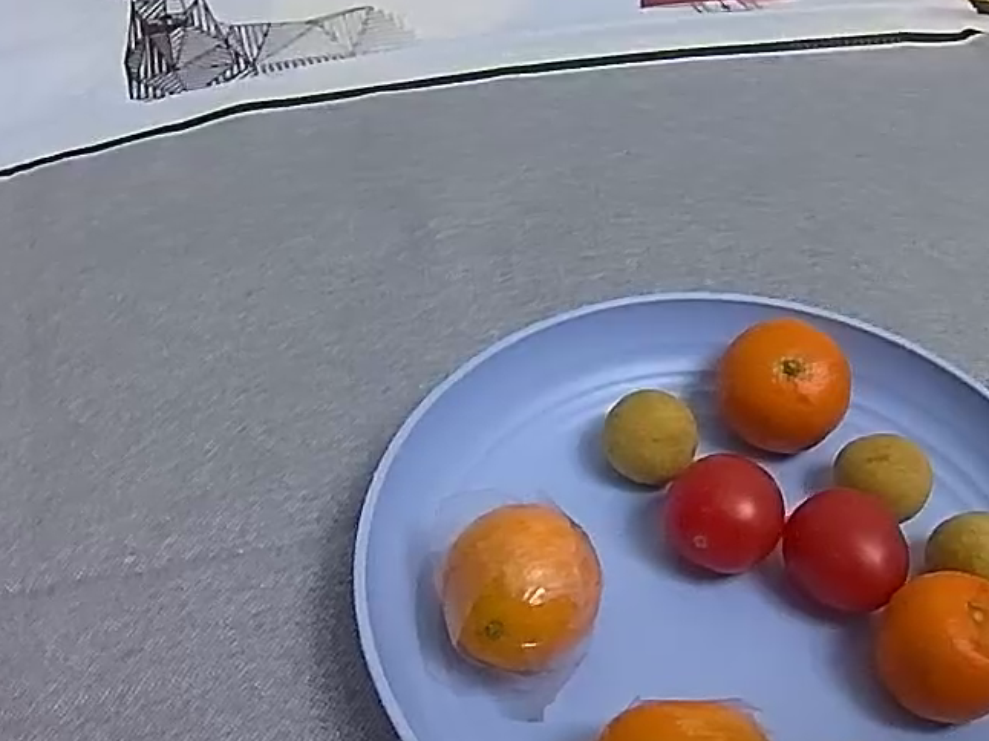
Q: What is the distance between the blue plate near 507,429 and the round red fruit near 720,504, measured point to point?
A. 12.3 cm
B. 6.6 cm
A: B. 6.6 cm
Q: I'm curious how wide the round red fruit near 720,504 is.
A: 3.2 cm.
